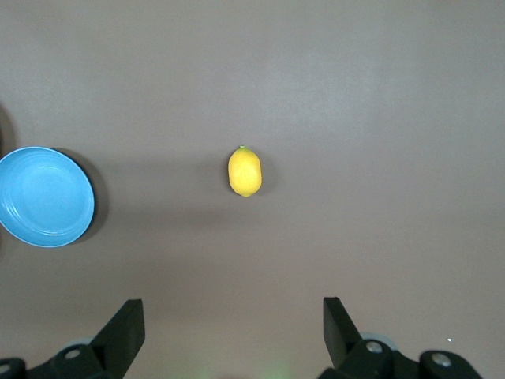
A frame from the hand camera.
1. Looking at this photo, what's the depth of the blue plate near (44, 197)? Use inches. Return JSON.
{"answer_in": 23.5}
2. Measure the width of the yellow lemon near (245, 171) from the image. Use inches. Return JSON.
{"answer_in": 2.4}
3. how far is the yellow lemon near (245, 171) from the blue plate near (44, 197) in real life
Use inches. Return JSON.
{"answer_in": 16.0}
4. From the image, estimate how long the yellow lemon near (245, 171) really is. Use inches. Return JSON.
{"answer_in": 3.6}
